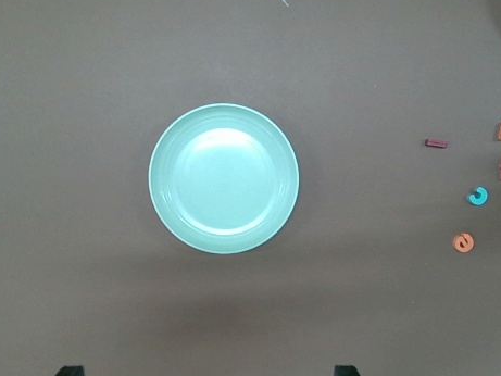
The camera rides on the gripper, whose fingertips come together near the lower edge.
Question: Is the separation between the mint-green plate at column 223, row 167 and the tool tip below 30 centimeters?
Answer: No

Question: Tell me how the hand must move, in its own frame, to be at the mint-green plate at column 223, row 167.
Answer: 0.9 centimeters to the left, 9.1 centimeters up and 41.7 centimeters forward

